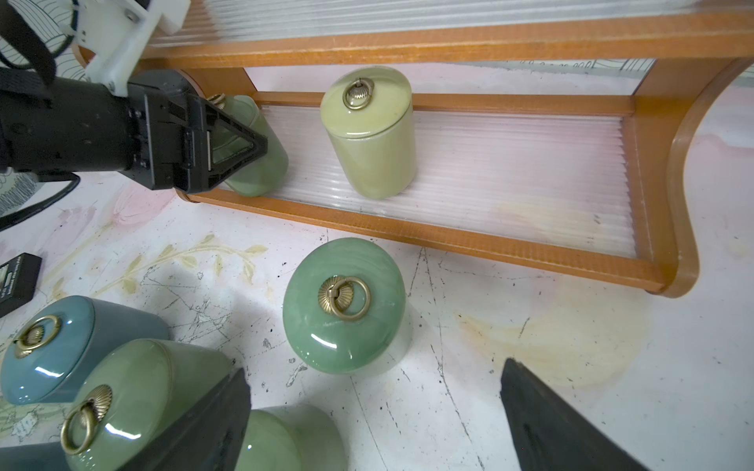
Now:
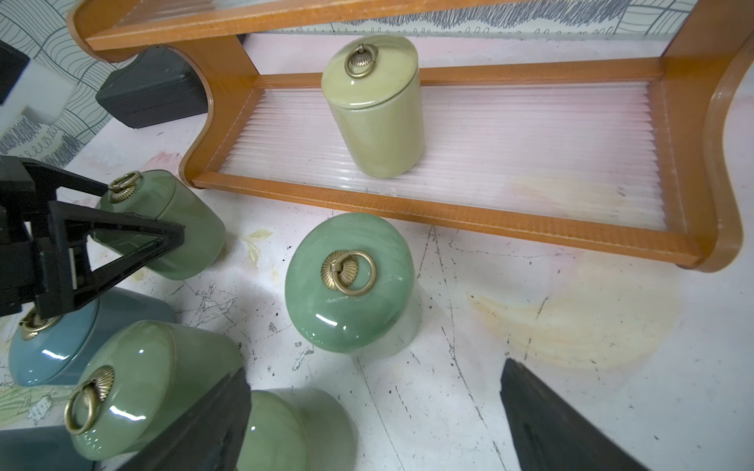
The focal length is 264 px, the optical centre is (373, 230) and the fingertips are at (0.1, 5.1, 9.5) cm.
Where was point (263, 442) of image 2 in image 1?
[260, 459]
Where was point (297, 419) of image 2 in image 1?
[292, 436]
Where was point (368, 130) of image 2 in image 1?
[364, 156]
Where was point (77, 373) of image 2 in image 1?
[71, 391]
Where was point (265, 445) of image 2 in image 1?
[262, 461]
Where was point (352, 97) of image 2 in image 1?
[349, 127]
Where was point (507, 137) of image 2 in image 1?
[494, 164]
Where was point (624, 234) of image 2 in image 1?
[598, 260]
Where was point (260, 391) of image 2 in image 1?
[257, 410]
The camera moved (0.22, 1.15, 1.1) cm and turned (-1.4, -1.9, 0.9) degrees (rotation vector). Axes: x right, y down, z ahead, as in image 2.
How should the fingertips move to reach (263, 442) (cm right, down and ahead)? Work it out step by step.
Same point in image 1: (260, 459)
Lens distortion: small, but non-square pixels can throw off triangulation
Depth ≈ 12.9 cm
Right of the camera ≈ -5.4 cm
Down from the camera ≈ 9.7 cm
From the fingertips = (right, down, depth) - fingertips = (-5.4, 9.7, 12.9) - (0.1, 5.1, 9.5) = (-5.5, 4.6, 3.4) cm
Between the fingers? no
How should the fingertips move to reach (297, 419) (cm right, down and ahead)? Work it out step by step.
Same point in image 1: (292, 436)
Lens distortion: small
Without the rotation = (292, 436) rotated by (1.4, 1.9, -0.9) degrees = (306, 425)
Parallax in x = 306 - 297 = 9 px, too small to triangulate
Depth ≈ 13.8 cm
Right of the camera ≈ -4.0 cm
Down from the camera ≈ 9.2 cm
From the fingertips = (right, down, depth) - fingertips = (-4.0, 9.2, 13.8) - (0.1, 5.1, 9.5) = (-4.1, 4.1, 4.3) cm
Between the fingers? no
